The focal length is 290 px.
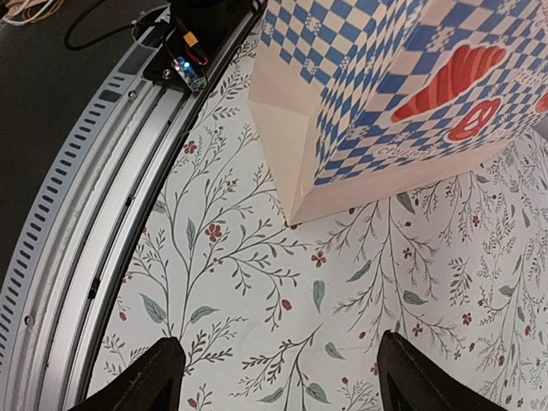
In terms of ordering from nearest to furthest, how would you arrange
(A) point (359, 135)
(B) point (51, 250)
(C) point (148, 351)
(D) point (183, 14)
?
(C) point (148, 351) → (A) point (359, 135) → (B) point (51, 250) → (D) point (183, 14)

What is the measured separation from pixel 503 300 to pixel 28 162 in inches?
24.72

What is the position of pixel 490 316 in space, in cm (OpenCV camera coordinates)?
(28.0, 14.7, 28.9)

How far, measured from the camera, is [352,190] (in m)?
0.233

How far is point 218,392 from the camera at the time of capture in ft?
0.748

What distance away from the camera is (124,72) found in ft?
0.998

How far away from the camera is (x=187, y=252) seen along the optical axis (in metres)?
0.261

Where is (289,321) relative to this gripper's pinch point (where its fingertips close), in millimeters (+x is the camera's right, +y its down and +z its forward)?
(12, 58, 164)

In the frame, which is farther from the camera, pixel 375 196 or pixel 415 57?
pixel 375 196

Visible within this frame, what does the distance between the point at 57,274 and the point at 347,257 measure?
29.5 centimetres

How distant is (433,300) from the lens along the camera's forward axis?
28.4cm

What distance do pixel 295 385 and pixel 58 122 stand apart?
0.389 m

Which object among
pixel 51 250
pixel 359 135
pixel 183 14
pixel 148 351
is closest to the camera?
pixel 148 351

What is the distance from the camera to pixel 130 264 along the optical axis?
0.249m

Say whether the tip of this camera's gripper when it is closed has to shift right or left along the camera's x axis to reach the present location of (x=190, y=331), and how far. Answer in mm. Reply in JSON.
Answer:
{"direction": "left", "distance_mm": 78}

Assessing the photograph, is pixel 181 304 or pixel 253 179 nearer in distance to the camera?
pixel 181 304

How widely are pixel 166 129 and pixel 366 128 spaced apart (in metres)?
0.234

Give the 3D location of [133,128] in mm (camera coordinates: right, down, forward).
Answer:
(-155, -83, 286)

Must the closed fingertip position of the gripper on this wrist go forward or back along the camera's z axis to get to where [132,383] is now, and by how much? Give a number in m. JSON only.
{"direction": "back", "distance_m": 0.032}

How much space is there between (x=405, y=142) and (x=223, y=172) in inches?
7.15

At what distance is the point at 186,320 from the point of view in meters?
0.243

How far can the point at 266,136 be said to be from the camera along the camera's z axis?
301 mm

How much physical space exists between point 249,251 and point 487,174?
1.170ft

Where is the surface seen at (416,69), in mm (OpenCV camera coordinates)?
(57, -53, 99)

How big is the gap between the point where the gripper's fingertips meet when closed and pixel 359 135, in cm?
10.4

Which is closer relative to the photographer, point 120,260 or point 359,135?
point 359,135

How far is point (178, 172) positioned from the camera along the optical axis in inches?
11.09
